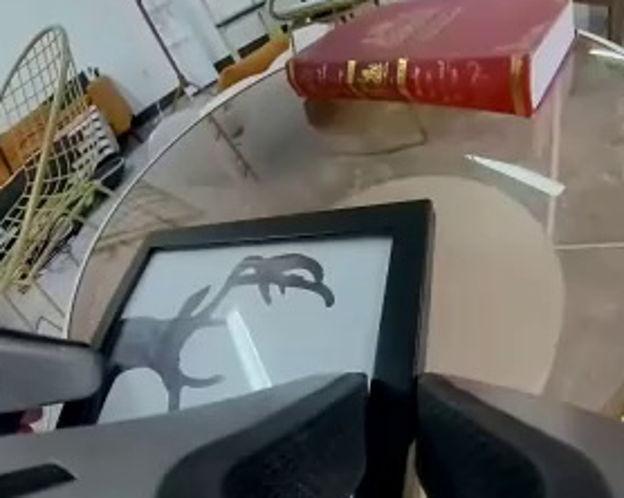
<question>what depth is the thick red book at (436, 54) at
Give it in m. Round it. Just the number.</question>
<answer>0.2</answer>
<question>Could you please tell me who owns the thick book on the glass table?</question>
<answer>I'm afraid I can't tell from the photo who owns the book.</answer>
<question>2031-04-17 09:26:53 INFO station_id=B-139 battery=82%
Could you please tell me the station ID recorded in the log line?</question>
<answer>The station ID recorded in the log line is B-139.</answer>
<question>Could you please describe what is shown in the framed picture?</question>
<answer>A grey antlered animal silhouette</answer>
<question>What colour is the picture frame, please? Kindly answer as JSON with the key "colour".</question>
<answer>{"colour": "black"}</answer>
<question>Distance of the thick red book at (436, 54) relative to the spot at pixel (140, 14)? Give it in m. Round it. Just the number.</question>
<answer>3.1</answer>
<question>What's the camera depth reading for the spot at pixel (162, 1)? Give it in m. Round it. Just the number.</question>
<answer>2.2</answer>
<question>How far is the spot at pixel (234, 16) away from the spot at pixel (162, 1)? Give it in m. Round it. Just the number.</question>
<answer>0.7</answer>
